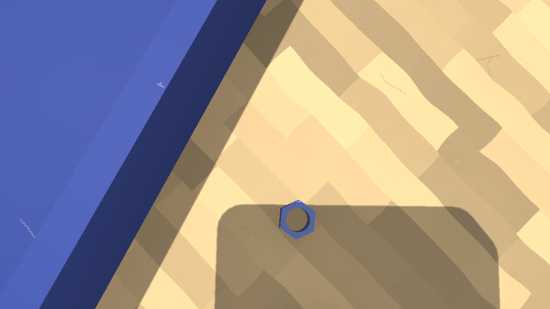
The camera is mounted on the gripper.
**Of the spot at pixel (32, 277) and the spot at pixel (510, 86), which lies nearer to the camera?**
the spot at pixel (32, 277)

**In this image, is the spot at pixel (545, 234) over 24 cm away from the camera? Write 1 for yes and 0 for no.**
0

**What's the depth of the spot at pixel (332, 252) in this frame? Round it.**
approximately 11 cm

**How far away from the viewer does the nut @ (309, 219) sit? Round it.**
approximately 11 cm

**Depth to the spot at pixel (235, 48), please. Round it.**
approximately 11 cm

**For this image, is the spot at pixel (320, 277) less than 6 cm away from the camera? Write 1 for yes and 0 for no.**
0

